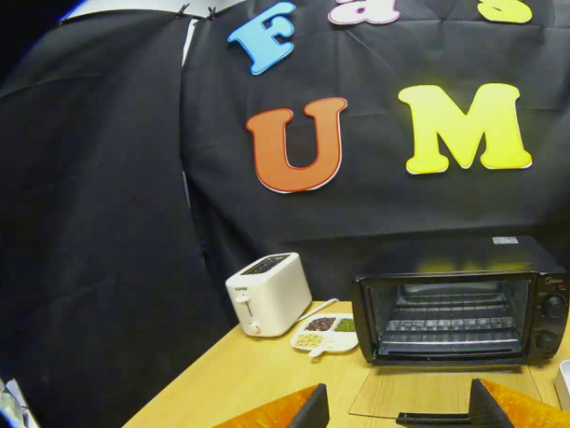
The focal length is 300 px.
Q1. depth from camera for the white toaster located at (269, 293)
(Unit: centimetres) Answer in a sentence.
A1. From the lens, the white toaster located at (269, 293) is about 64.1 centimetres away.

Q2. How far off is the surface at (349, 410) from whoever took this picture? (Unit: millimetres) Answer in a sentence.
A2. The surface at (349, 410) sits 349 millimetres from the camera.

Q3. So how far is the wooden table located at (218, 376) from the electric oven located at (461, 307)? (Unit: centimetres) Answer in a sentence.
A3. Between the wooden table located at (218, 376) and the electric oven located at (461, 307), the distance is 52.8 centimetres.

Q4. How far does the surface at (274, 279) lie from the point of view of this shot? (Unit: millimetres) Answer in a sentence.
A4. In camera coordinates, the surface at (274, 279) has a depth of 664 millimetres.

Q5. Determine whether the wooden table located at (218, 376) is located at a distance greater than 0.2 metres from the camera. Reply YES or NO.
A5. YES

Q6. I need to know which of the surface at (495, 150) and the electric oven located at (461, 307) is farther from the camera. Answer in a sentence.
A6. Between the surface at (495, 150) and the electric oven located at (461, 307), the greater distance from the camera belongs to the surface at (495, 150).

